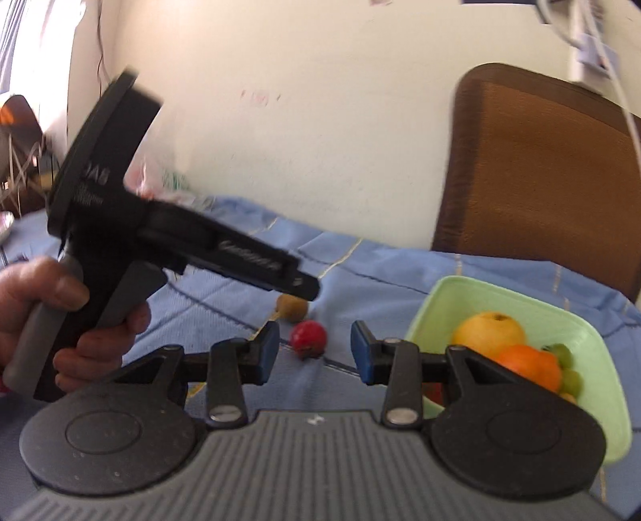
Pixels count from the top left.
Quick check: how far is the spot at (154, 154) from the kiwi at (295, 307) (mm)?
I get 368 millimeters.

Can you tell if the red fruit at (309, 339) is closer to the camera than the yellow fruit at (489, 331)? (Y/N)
N.

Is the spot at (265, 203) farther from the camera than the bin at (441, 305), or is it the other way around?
The farther one is the spot at (265, 203).

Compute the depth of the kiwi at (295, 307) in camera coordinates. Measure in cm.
Maybe 25 centimeters.

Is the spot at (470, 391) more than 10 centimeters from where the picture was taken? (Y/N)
N.

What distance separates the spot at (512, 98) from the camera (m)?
Approximately 0.27 meters.

